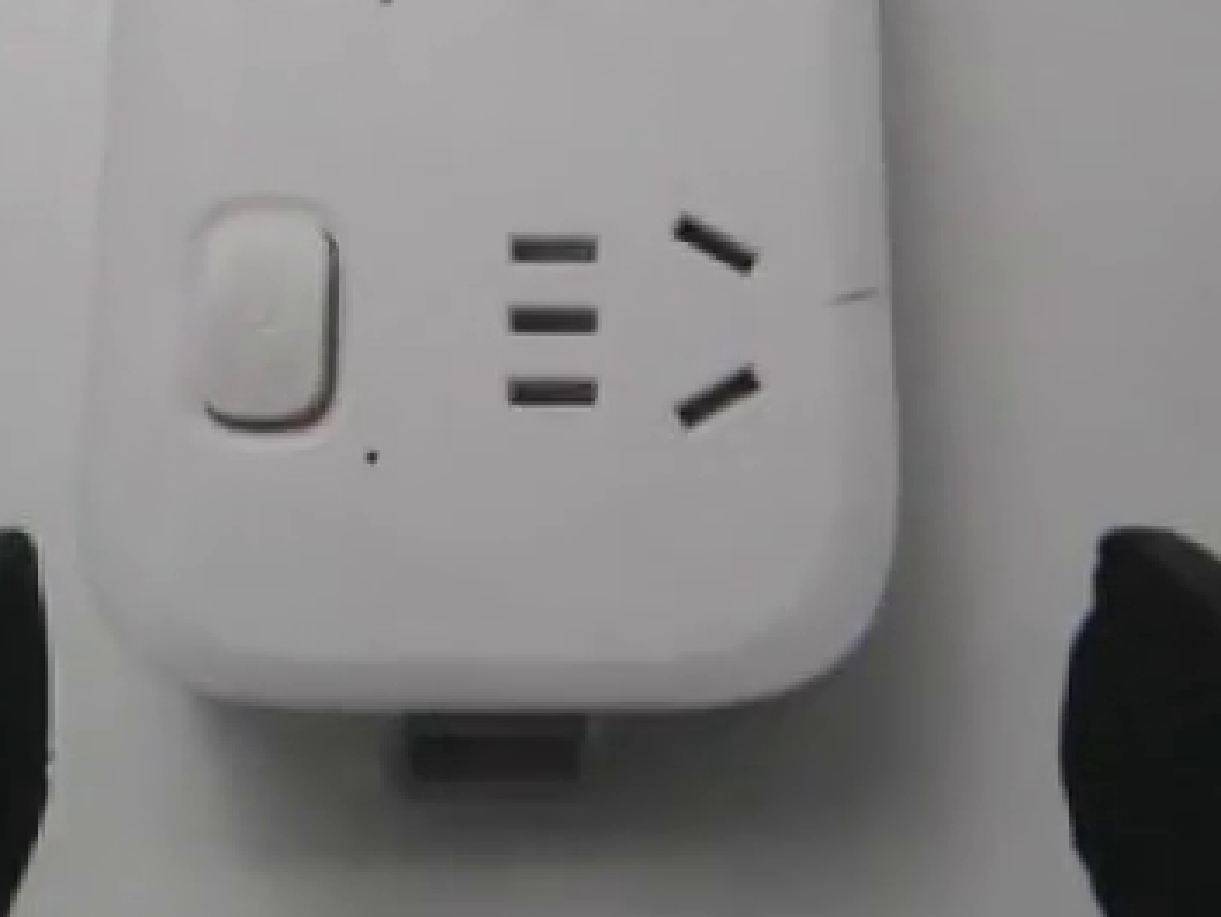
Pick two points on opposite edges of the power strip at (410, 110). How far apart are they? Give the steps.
Actual span ~ 7.0 cm
Endpoints: (115, 110), (876, 110)
Apparent span = 876 - 115 = 761 px
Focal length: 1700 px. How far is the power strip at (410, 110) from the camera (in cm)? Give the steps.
Depth = focal length * actual span / apparent span = 1700 * 7.0 / 761 = 15.6 cm
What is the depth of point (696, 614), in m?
0.143
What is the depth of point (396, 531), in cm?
14.5
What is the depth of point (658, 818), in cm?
16.8
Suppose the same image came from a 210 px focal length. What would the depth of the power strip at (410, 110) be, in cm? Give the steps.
Depth = focal length * actual span / apparent span = 210 * 7.0 / 761 = 1.9 cm
